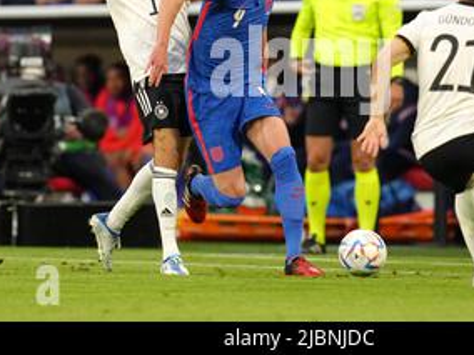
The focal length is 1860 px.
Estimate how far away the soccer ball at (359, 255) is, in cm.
1064.8
